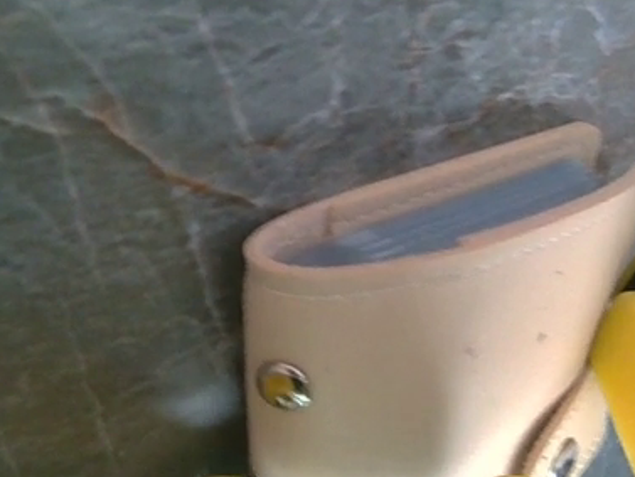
The distance between the lens and the surface at 245,31 is 6.8 cm.
The 3D distance between the surface at 497,29 and the surface at 112,132 comes to 5.4 cm.
Along the optical axis, the surface at 541,466 lies beyond the surface at 415,172 by 2.2 cm.
In camera coordinates, the surface at 112,132 has a depth of 6.5 cm.
The camera is separated from the surface at 588,273 by 10.1 cm.
The estimated depth of the surface at 497,29 from the camera is 9.0 cm.
The surface at 411,358 is at a depth of 8.3 cm.
